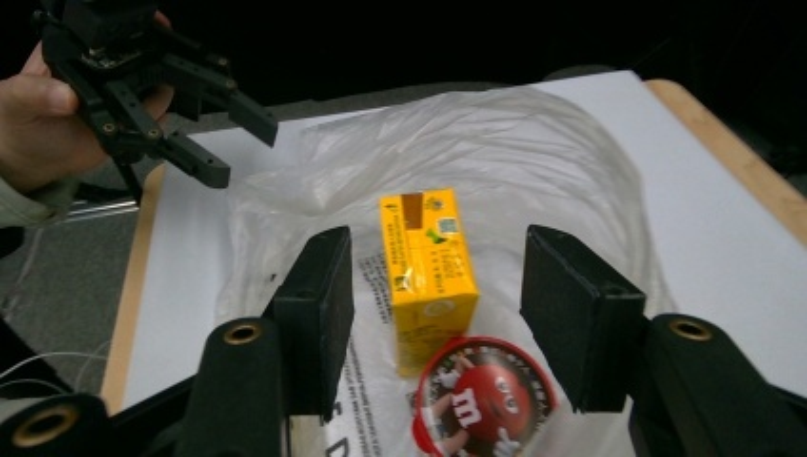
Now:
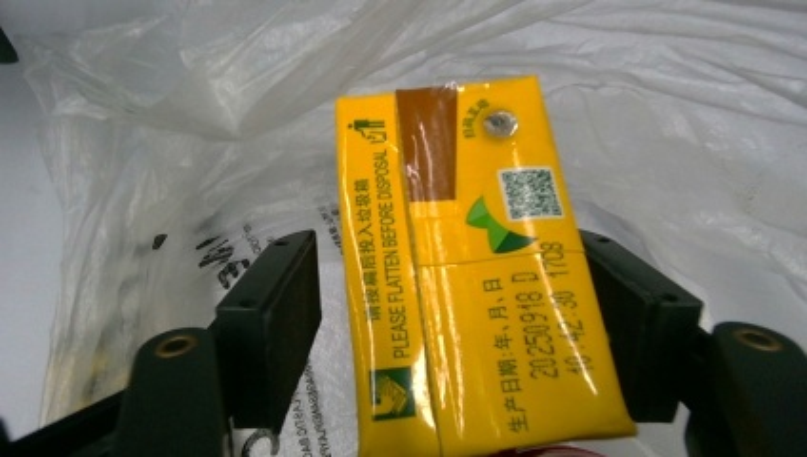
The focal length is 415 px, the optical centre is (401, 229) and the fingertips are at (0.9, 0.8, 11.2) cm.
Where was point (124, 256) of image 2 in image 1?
[259, 282]
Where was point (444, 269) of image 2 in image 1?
[418, 249]
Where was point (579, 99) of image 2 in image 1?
[487, 193]
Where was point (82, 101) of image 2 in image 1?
[249, 204]
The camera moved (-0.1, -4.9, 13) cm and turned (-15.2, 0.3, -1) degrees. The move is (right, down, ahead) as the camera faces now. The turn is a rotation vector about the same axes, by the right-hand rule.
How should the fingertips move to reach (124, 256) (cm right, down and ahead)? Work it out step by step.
Match in image 1: (259, 282)
Lens distortion: small
Corrected for the turn = (259, 282) rotated by (15.2, -0.3, 1) degrees = (256, 169)
Shift in x = 256 - 124 = 132 px
Pixels from centre = 256 - 401 = -145 px
Depth = (focal length * move right - pixels from centre * move ahead) / shift = (415 * (-0.1) - (-145) * 13) / 132 = (-41.5 - (-1885)) / 132 = 1843.5 / 132 = 14.0 cm
Right of the camera = (x - centre x) * depth / focal length = (124 - 401) * 14.0 / 415 = -9.3 cm
Down from the camera = (y - centre y) * depth / focal length = (256 - 229) * 14.0 / 415 = 0.9 cm
From the fingertips = (right, down, depth) - fingertips = (-9.3, 0.9, 14.0) - (0.9, 0.8, 11.2) = (-10.2, 0.1, 2.8) cm
Would the fingertips close on that exact spot? no
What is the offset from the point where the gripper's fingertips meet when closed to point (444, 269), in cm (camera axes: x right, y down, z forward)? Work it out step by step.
Match in image 1: (418, 249)
Lens distortion: small
Corrected for the turn = (418, 249) rotated by (15.2, -0.3, 1) degrees = (417, 138)
Shift in y = 138 - 269 = -131 px
Pixels from centre = 138 - 229 = -91 px
Depth = (focal length * move down - pixels from centre * move ahead) / shift = (415 * (-4.9) - (-91) * 13) / (-131) = (-2033.5 - (-1183)) / (-131) = -850.5 / (-131) = 6.5 cm
Right of the camera = (x - centre x) * depth / focal length = (444 - 401) * 6.5 / 415 = 0.7 cm
Down from the camera = (y - centre y) * depth / focal length = (269 - 229) * 6.5 / 415 = 0.6 cm
From the fingertips = (right, down, depth) - fingertips = (0.7, 0.6, 6.5) - (0.9, 0.8, 11.2) = (-0.2, -0.2, -4.7) cm
Would the fingertips close on that exact spot? maybe
